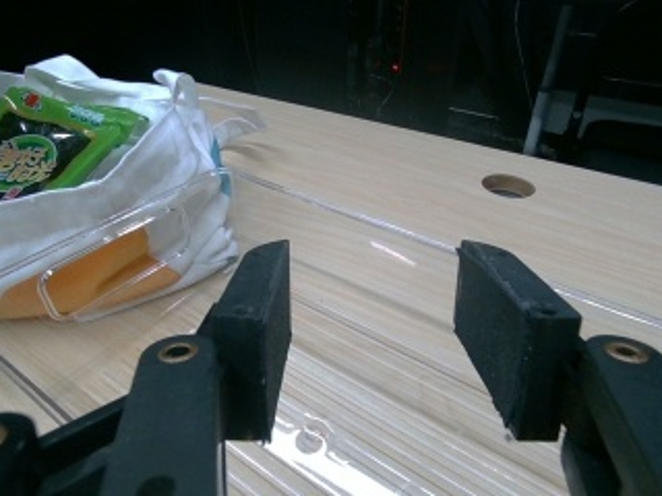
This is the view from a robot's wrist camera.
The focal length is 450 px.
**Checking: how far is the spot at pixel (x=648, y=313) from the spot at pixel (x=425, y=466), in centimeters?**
About 18.9 cm.

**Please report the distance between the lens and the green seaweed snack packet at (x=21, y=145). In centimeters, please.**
About 33.1 cm.

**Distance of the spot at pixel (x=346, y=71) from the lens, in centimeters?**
About 183.1 cm.

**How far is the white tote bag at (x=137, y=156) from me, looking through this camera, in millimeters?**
About 241 mm.

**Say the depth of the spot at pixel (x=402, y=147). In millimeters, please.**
About 503 mm.

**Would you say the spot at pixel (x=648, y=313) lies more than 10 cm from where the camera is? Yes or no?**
Yes.

